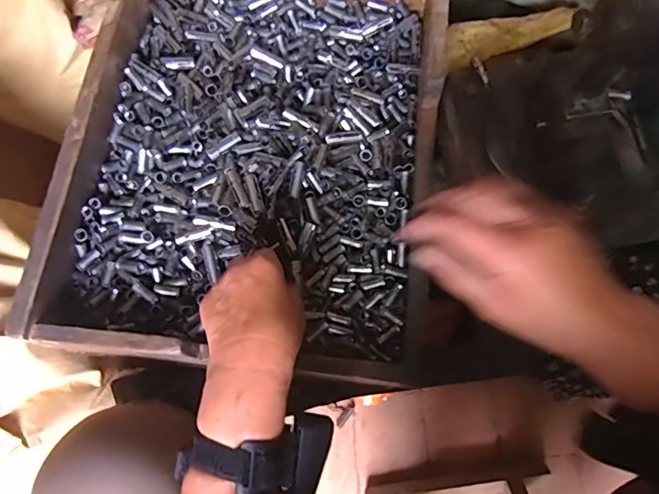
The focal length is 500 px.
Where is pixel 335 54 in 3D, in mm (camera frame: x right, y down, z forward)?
(5, -216, 573)

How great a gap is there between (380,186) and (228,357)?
0.249 meters

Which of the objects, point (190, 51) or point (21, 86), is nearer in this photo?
point (190, 51)

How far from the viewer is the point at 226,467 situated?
1.057 ft

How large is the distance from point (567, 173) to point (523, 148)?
4.7 centimetres

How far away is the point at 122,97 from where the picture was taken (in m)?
0.526

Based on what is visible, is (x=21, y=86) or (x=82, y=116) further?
(x=21, y=86)

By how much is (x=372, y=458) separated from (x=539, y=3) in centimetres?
69.2

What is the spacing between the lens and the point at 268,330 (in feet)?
1.171

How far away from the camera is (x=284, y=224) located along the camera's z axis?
50.1cm

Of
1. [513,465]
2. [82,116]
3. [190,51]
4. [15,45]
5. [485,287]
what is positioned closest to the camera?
[485,287]

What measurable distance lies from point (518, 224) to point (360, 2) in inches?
15.24

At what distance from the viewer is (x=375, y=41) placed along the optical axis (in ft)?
1.900

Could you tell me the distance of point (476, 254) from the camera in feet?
1.041

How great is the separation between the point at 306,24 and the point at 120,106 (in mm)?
226

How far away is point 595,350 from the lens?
0.311m

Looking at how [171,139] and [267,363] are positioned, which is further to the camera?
[171,139]

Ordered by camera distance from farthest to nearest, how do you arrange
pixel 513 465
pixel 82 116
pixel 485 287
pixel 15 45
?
1. pixel 513 465
2. pixel 15 45
3. pixel 82 116
4. pixel 485 287

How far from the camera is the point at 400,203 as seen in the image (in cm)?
50.4

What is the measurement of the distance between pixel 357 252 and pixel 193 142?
207mm

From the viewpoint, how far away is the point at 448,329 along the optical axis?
1.521 feet

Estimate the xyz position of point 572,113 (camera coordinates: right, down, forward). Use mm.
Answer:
(205, -112, 441)

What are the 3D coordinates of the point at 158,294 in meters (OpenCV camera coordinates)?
(-0.162, 0.045, 0.465)
